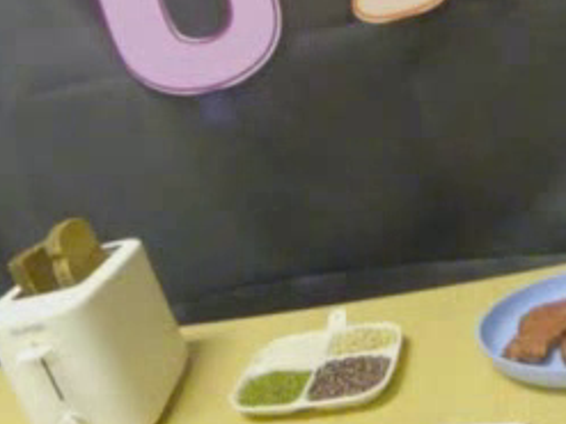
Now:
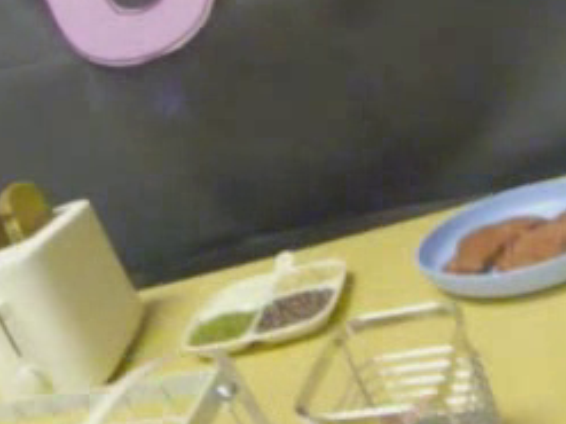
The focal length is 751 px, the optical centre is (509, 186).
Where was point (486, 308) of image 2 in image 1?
[548, 398]
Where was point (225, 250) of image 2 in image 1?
[273, 289]
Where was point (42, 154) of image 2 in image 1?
[92, 178]
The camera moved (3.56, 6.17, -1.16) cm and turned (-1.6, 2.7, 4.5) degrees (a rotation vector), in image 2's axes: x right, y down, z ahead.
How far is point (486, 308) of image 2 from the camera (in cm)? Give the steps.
In image 1: (548, 398)
Lens distortion: too large to triangulate
Depth ~ 58.2 cm
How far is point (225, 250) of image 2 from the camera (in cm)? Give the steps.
In image 1: (273, 289)
Lens distortion: too large to triangulate
Depth ~ 100.8 cm
